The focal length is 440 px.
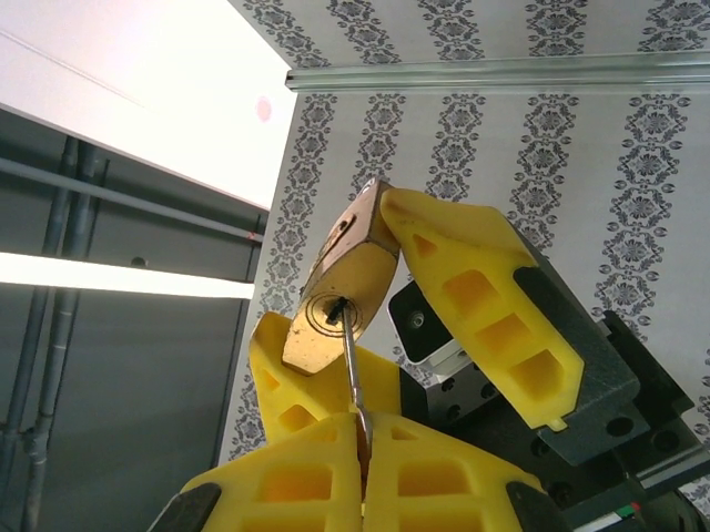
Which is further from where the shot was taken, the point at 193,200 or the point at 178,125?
the point at 193,200

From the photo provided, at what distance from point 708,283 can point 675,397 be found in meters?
0.558

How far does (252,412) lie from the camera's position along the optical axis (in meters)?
0.792

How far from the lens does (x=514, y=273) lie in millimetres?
98

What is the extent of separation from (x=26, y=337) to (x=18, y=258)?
0.502 m

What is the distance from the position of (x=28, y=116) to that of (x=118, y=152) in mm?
340

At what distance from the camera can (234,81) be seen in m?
2.147

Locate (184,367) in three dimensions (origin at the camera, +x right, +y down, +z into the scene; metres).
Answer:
(-1.217, 0.691, 3.102)

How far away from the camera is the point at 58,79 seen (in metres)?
1.473

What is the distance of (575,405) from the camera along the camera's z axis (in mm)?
98

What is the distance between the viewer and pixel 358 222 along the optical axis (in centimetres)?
11.3

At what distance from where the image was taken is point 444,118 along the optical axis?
2.341ft

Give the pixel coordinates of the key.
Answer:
[351,366]

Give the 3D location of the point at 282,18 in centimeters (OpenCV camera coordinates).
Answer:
(-11.4, -39.3, 67.4)

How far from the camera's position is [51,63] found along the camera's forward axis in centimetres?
144.5

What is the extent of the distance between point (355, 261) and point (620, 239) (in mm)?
610

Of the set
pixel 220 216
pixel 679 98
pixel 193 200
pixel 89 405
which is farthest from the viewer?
pixel 220 216

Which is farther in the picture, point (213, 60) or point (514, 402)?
point (213, 60)
